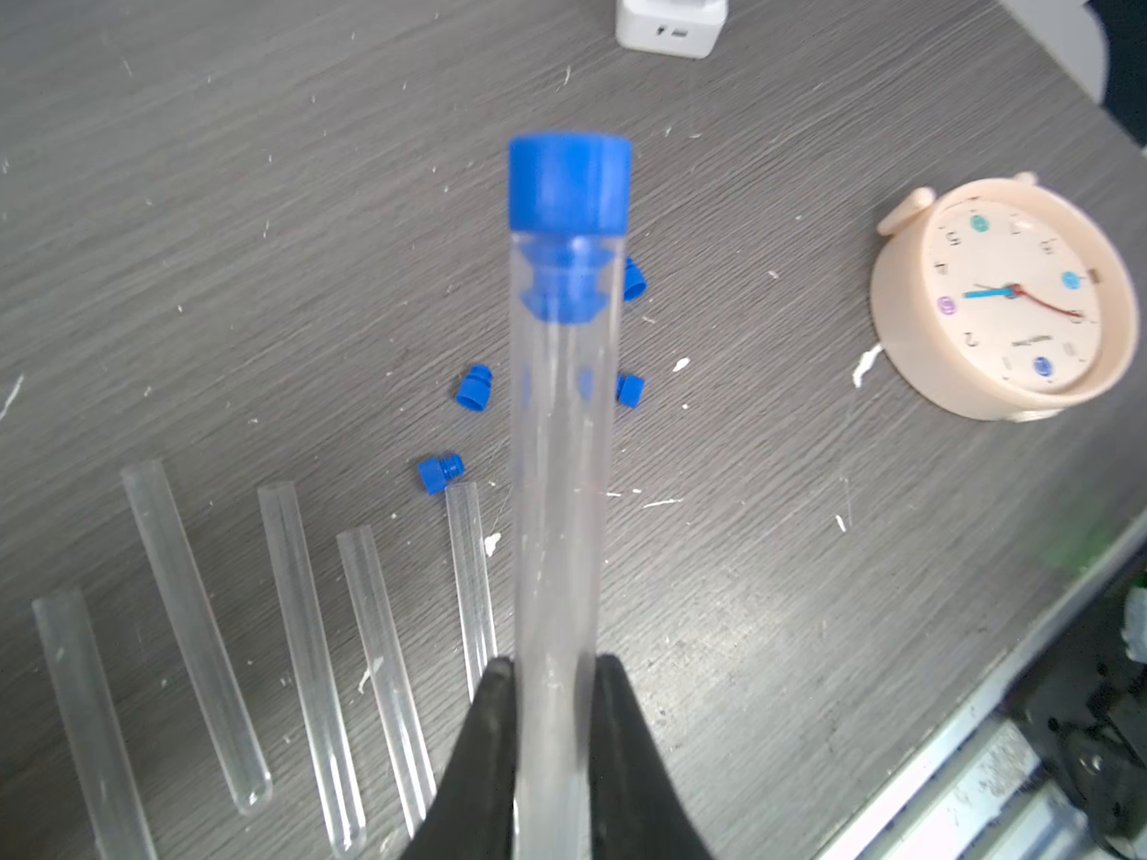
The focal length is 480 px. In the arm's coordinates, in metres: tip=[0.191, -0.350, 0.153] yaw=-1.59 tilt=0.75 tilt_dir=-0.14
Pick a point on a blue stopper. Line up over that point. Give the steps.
Blue stopper: pixel (477, 386)
Where the gripper would land: (540, 688)
Error right in the picture ≈ -0.018 m
Error up in the picture ≈ 0.105 m
Picture right, in the arm's axes = (cos(yaw), sin(yaw)) = (cos(-1.59), sin(-1.59)) = (-0.019, -1.000)
Picture up, in the arm's axes = (-sin(yaw), cos(yaw)) = (1.000, -0.019)
Move = error right · picture right + error up · picture up = -0.018 · (-0.019, -1.000) + 0.105 · (1.000, -0.019) = (0.105, 0.016) m
New position = tip + move = (0.191, -0.350) + (0.105, 0.016) = (0.296, -0.334) m
Distance to move = √(0.105² + 0.016²) = 0.106 m
Lined up before moving (within 0.02 m)? 0.106 ≥ 0.02, so no
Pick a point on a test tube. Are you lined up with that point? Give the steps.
Test tube: pixel (147, 481)
Where the gripper would land: (540, 688)
Error right in the picture ≈ -0.173 m
Error up in the picture ≈ 0.059 m
Picture right, in the arm's axes = (cos(yaw), sin(yaw)) = (cos(-1.59), sin(-1.59)) = (-0.019, -1.000)
Picture up, in the arm's axes = (-sin(yaw), cos(yaw)) = (1.000, -0.019)
Move = error right · picture right + error up · picture up = -0.173 · (-0.019, -1.000) + 0.059 · (1.000, -0.019) = (0.062, 0.172) m
New position = tip + move = (0.191, -0.350) + (0.062, 0.172) = (0.253, -0.178) m
Distance to move = √(0.062² + 0.172²) = 0.183 m
Lined up (within 0.02 m)? 0.183 ≥ 0.02, so no
